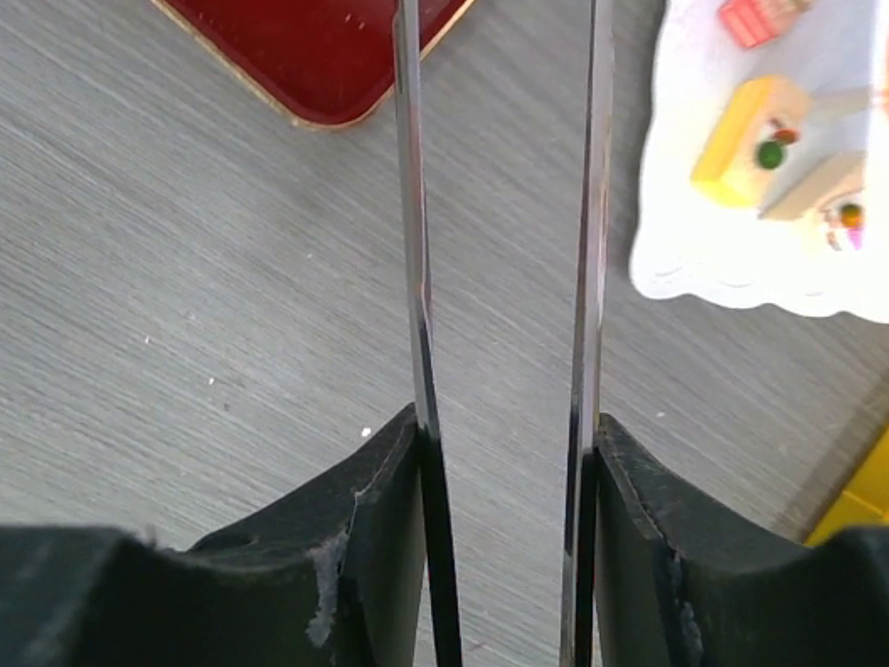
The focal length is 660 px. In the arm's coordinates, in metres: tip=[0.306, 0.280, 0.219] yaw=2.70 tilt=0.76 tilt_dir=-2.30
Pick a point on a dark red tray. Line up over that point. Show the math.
Dark red tray: pixel (295, 10)
Going straight down, the gripper lands at: (412, 319)
Error right in the picture: about -0.052 m
Error up in the picture: about 0.146 m
Picture right, in the arm's axes = (cos(yaw), sin(yaw)) = (cos(2.70), sin(2.70)) = (-0.904, 0.427)
Picture up, in the arm's axes = (-sin(yaw), cos(yaw)) = (-0.427, -0.904)
Move = error right * picture right + error up * picture up = -0.052 * (-0.904, 0.427) + 0.146 * (-0.427, -0.904) = (-0.015, -0.154) m
Goal = tip + move = (0.306, 0.280) + (-0.015, -0.154) = (0.291, 0.126) m
Length of the move = sqrt((-0.015)^2 + (-0.154)^2) = 0.155 m
Already lined up (within 0.02 m)? 0.155 >= 0.02, so no
